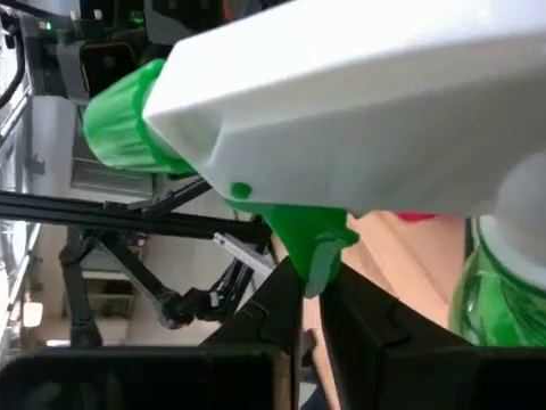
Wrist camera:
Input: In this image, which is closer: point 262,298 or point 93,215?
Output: point 262,298
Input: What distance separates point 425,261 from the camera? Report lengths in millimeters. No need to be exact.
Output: 354
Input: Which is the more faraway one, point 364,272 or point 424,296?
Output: point 364,272
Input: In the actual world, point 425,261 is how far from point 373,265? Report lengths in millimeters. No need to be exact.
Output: 78
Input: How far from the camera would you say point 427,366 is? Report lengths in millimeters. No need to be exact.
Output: 45
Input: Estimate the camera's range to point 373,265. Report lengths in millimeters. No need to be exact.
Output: 424
